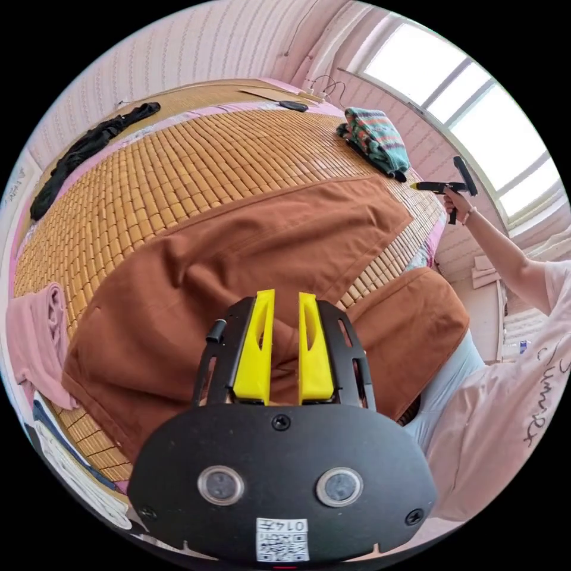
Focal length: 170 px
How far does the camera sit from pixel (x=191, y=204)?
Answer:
around 27.1 cm
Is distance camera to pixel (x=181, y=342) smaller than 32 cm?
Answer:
yes
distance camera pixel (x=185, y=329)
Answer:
around 21.0 cm
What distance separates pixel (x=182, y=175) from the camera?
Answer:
around 28.3 cm
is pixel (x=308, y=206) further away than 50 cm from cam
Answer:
no
